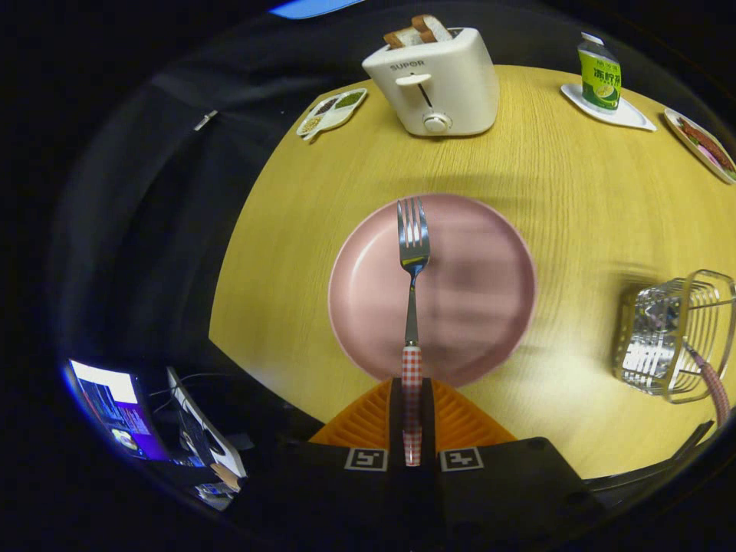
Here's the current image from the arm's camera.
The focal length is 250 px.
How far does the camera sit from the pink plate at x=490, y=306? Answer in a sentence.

I'd estimate 19.7 centimeters.

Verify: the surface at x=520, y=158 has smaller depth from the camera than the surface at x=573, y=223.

No.

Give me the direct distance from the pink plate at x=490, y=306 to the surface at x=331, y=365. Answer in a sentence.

They're about 19.1 centimeters apart.

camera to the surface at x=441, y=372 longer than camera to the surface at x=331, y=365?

No.

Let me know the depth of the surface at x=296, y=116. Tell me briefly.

Roughly 67.5 centimeters from the viewpoint.

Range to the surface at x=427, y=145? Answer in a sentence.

I'd estimate 28.8 centimeters.

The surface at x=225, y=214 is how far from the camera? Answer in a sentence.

The surface at x=225, y=214 sits about 78.1 centimeters away.

